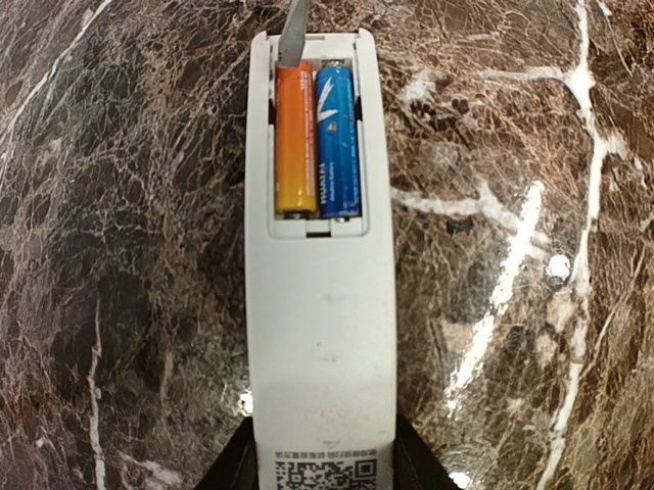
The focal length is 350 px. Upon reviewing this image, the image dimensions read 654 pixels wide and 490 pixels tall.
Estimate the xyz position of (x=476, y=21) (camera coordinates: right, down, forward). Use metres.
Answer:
(0.059, -0.084, 0.103)

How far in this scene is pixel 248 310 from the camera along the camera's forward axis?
80mm

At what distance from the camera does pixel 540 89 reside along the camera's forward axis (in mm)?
98

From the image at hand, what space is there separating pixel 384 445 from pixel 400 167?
0.078 m

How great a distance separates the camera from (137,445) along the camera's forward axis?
0.104 m

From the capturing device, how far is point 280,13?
0.367 feet

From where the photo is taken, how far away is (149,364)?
0.348 ft

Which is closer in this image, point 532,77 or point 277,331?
point 277,331

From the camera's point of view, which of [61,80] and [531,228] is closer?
[531,228]

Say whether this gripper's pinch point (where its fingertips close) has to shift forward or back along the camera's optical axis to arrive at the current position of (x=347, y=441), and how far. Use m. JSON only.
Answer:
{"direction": "back", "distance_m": 0.017}

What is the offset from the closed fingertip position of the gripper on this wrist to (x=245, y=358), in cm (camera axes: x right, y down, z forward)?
(-2.5, -1.9, 1.0)

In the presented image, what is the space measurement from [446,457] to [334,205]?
0.281 ft

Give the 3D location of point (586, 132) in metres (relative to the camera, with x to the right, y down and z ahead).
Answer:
(0.095, -0.041, 0.095)

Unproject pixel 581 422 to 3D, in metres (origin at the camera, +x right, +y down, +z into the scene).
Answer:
(0.091, 0.061, 0.087)

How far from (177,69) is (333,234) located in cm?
9.2

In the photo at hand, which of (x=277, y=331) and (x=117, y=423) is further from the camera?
(x=117, y=423)

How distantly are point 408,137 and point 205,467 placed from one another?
12.9 centimetres

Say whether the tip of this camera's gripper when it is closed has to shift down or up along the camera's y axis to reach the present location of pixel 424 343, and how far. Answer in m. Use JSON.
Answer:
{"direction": "up", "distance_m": 0.026}

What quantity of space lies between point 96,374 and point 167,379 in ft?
0.110

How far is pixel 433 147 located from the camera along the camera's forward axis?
0.332ft

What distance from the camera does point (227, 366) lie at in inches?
4.05

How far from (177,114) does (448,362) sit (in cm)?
12.2

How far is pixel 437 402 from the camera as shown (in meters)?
0.095

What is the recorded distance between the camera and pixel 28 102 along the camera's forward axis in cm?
12.6

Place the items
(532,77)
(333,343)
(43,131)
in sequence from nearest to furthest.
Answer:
(333,343)
(532,77)
(43,131)

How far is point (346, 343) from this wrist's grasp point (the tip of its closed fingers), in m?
0.035

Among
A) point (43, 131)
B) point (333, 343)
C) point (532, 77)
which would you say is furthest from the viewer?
point (43, 131)
